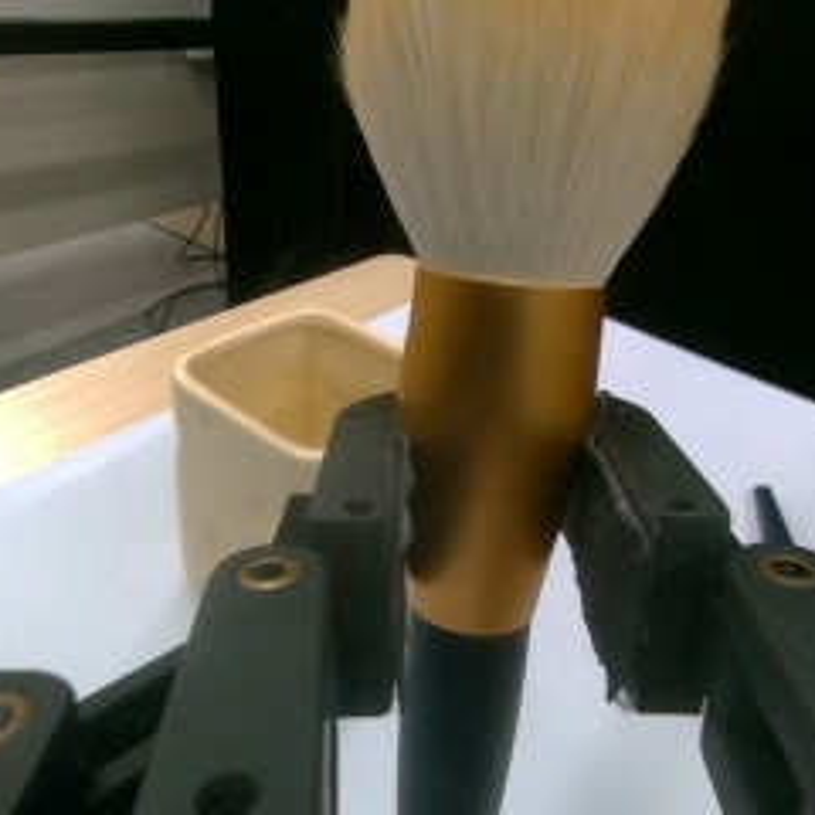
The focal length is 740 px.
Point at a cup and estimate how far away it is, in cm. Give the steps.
Location: (266, 385)
Opposite edges: (179, 507), (334, 314)
Span in the image = √((334 - 179)² + (507 - 314)²) = 248 px
Actual span ≈ 9.6 cm
Distance from the camera = focal length · actual span / span in the image = 740 · 9.6 / 248 = 28.6 cm
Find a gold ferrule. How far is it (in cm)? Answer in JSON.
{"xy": [500, 354], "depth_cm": 8.3}
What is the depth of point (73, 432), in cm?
41.6
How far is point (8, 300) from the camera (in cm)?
167.4
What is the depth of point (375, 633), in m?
0.073
